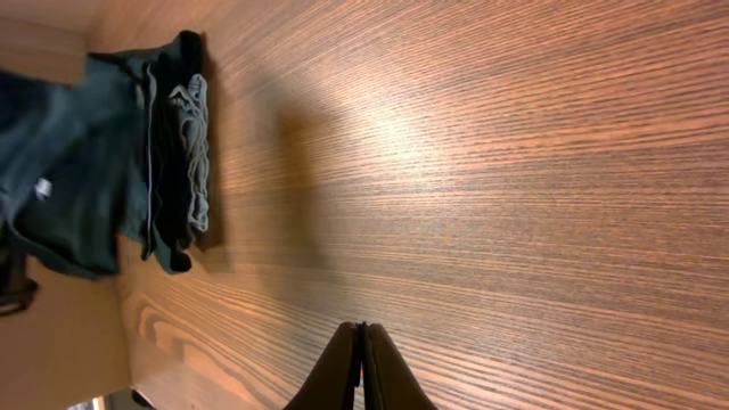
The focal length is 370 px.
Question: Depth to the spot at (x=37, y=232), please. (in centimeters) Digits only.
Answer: 29.0

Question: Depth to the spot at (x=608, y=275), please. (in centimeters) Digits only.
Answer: 19.0

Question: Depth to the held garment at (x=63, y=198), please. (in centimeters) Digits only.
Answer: 29.8

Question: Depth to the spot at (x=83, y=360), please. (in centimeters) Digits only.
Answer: 78.3

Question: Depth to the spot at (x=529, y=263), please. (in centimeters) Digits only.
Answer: 21.7

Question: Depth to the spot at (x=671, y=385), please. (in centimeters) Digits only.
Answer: 17.8

